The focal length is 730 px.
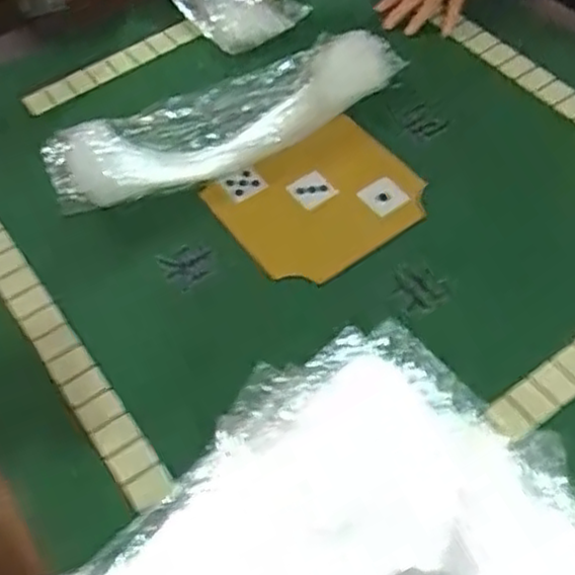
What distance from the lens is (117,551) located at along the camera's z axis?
57.5cm

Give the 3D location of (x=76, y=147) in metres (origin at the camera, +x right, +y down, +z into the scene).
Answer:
(-0.227, -0.151, 0.768)

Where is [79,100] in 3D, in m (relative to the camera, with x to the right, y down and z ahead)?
(-0.261, -0.234, 0.898)

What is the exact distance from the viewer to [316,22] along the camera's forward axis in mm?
963

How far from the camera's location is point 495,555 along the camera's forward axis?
58.8cm

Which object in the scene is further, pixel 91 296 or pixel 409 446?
pixel 91 296

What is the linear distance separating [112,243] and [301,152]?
0.24 metres

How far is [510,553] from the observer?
1.930ft

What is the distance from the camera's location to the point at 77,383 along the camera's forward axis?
68.7cm

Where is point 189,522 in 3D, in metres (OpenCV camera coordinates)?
(-0.081, 0.195, 0.597)

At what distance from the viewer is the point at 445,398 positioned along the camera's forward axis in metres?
0.64

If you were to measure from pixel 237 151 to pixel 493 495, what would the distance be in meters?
0.46

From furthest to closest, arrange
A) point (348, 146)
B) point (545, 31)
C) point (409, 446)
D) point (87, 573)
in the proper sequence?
point (545, 31) → point (348, 146) → point (409, 446) → point (87, 573)

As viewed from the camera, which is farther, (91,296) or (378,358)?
(91,296)

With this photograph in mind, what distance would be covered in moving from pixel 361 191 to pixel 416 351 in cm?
23.0

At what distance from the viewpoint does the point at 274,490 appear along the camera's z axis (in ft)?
2.02

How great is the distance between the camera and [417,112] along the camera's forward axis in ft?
2.84

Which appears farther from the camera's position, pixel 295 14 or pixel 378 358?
pixel 295 14

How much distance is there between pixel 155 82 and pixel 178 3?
0.13 m

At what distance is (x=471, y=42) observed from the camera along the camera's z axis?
94.5cm

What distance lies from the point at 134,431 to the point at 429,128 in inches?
19.14

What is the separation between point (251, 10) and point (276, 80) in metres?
0.17

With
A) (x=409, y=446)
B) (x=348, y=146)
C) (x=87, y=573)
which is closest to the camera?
(x=87, y=573)
